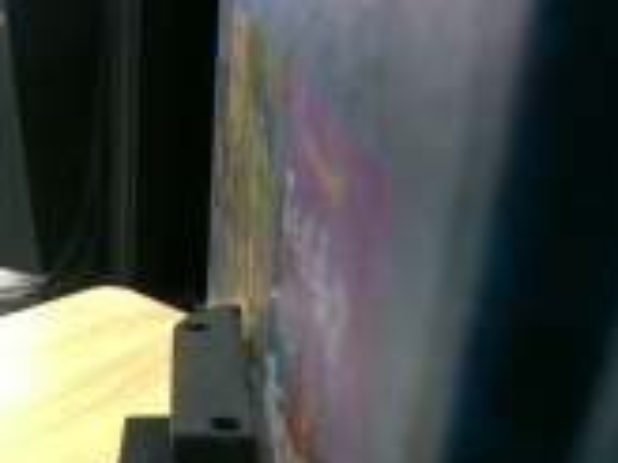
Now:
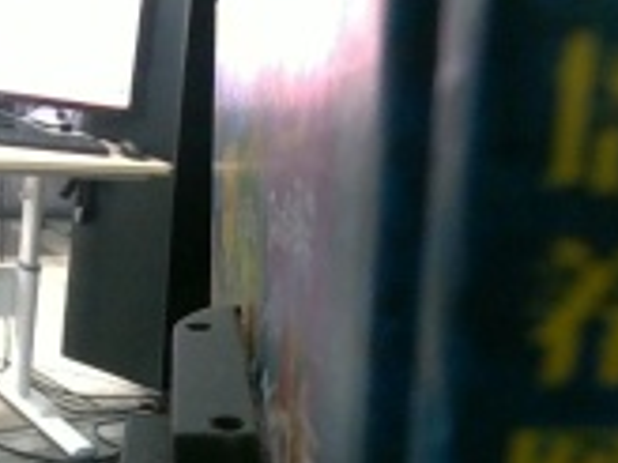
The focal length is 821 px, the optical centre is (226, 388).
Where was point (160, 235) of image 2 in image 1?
[4, 99]
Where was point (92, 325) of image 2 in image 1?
out of view
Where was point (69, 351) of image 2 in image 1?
out of view
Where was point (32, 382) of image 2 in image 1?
out of view
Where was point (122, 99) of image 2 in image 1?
out of view
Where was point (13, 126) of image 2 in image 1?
out of view
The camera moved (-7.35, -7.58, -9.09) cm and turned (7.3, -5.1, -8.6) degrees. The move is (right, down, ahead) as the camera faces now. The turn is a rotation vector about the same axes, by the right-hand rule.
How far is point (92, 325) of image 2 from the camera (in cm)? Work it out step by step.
Same point in image 1: out of view, so can't triangulate
Depth ≈ 219.4 cm
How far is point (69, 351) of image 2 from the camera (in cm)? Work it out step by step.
Same point in image 1: out of view, so can't triangulate
Depth ≈ 231.4 cm
